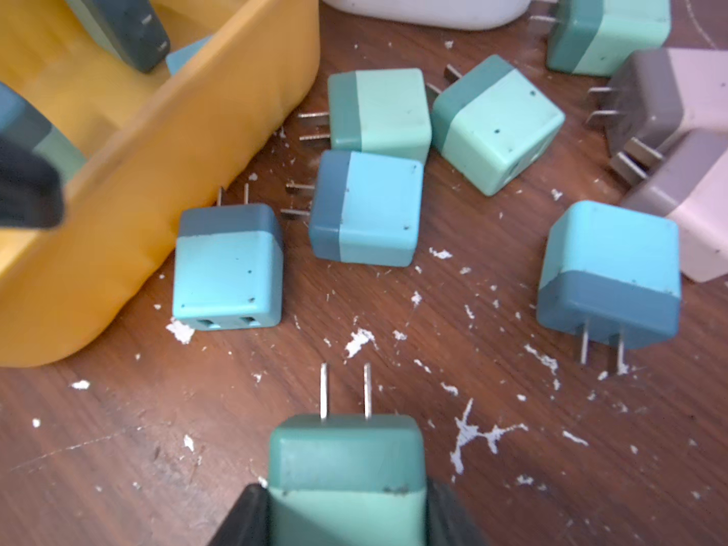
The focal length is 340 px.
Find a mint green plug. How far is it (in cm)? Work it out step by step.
Position in the image: (347, 482)
Edges: (268, 488), (426, 488)
Apparent size = 426 − 268 = 158 px
Actual size ≈ 4.2 cm
Depth = focal length × actual size ÷ apparent size = 340 × 4.2 ÷ 158 = 9.0 cm
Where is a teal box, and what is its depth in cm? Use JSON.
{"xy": [498, 124], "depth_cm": 16.1}
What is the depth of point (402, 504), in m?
0.09
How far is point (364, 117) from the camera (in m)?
0.17
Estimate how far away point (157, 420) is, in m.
0.16
